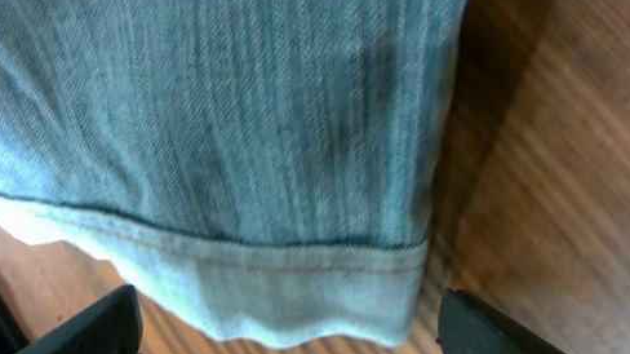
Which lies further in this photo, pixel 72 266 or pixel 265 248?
pixel 72 266

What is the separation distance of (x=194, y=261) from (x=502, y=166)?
76 mm

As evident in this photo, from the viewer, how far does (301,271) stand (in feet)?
0.327

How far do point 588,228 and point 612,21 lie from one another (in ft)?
0.133

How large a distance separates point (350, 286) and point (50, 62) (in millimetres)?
84

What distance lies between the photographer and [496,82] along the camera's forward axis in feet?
0.287

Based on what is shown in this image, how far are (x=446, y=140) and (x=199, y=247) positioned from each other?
2.51 inches

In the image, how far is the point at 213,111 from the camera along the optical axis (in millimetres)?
83

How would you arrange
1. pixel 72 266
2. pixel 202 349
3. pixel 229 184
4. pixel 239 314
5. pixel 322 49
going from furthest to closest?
pixel 72 266, pixel 202 349, pixel 239 314, pixel 229 184, pixel 322 49

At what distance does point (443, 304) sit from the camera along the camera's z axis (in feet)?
0.320

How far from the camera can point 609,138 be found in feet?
0.268

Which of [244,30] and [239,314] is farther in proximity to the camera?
[239,314]

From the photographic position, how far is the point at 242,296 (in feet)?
0.357

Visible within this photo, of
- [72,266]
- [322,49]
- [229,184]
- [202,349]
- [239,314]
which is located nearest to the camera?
[322,49]

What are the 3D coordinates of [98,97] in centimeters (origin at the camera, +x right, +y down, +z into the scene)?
(-4.8, -1.8, 9.1)

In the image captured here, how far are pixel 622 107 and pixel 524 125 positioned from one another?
0.017m

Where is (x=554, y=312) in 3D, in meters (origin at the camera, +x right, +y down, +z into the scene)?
(0.053, 0.030, 0.095)

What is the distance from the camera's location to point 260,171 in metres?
0.087

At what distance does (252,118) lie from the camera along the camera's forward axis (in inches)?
3.19

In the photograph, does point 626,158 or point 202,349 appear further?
point 202,349

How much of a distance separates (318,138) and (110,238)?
67 mm

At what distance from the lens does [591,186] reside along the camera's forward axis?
0.085 m

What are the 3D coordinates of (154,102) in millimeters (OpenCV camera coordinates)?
(-34, -16, 86)
